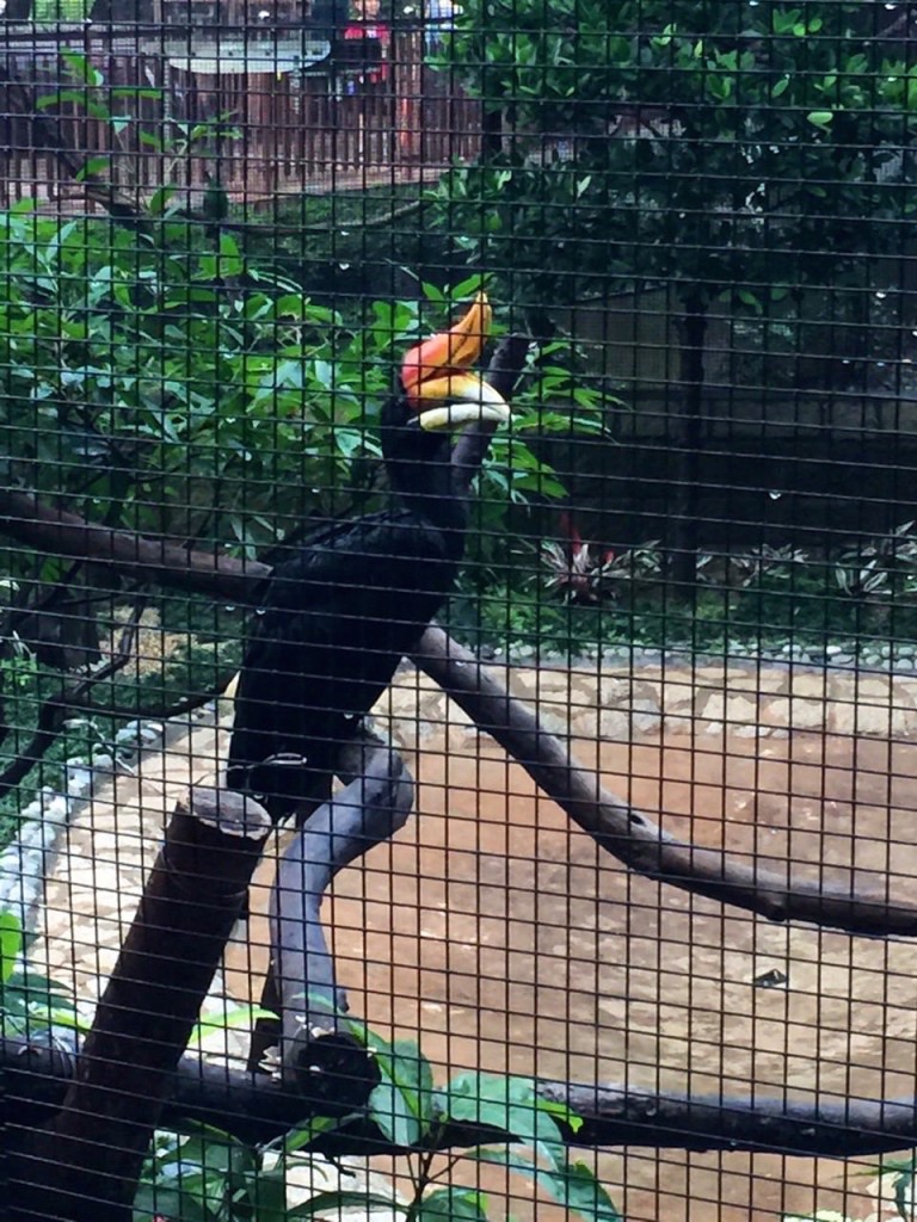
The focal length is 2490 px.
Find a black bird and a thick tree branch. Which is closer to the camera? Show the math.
Black bird: pixel (362, 584), depth ≈ 304.1 cm
Thick tree branch: pixel (305, 929), depth ≈ 235.5 cm
Depths: 235.5 < 304.1
Closer: thick tree branch
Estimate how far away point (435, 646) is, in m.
2.676
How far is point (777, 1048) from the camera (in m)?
3.789
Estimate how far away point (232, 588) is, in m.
2.676
